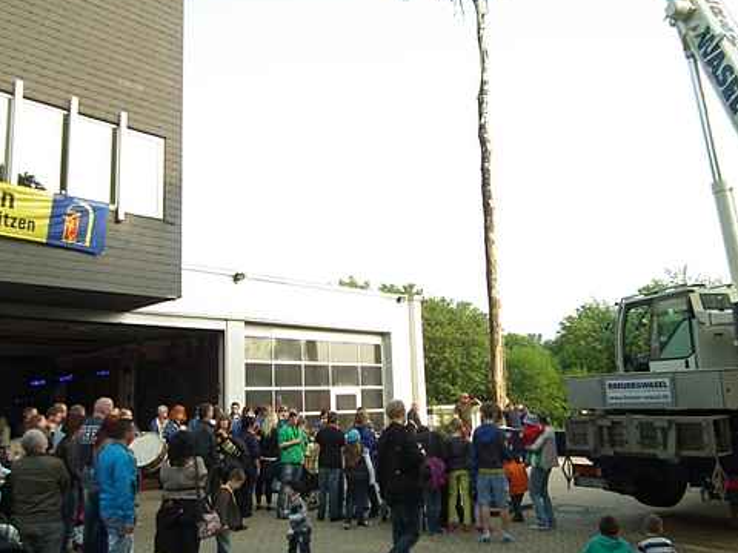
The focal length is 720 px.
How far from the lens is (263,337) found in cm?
1899

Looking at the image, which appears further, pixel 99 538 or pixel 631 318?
pixel 631 318

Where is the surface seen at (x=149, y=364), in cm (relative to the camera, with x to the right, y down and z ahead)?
(-635, 256, 2096)

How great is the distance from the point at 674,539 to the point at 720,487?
110 cm

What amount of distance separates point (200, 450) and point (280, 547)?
7.94 ft

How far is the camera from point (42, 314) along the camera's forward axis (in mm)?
14511

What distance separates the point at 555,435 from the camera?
11.2 m

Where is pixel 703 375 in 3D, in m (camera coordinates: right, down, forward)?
(4.16, 1.23, 8.89)

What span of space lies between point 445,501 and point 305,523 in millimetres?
3463

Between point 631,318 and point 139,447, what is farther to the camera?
point 631,318

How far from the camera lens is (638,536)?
970 cm

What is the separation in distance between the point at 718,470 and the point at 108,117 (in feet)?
39.4

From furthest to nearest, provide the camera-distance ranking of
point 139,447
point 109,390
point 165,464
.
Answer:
point 109,390, point 139,447, point 165,464

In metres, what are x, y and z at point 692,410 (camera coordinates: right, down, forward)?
(4.32, 1.80, 9.55)

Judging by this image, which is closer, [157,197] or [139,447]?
[139,447]

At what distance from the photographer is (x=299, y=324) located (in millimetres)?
19665

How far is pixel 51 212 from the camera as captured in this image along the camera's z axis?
1255cm

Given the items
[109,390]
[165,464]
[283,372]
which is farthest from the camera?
[109,390]

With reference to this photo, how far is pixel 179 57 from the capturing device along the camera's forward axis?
15400mm

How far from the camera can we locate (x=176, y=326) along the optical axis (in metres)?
16.8

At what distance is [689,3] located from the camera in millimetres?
10808

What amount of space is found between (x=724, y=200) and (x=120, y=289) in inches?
412

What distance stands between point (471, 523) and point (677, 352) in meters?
3.96
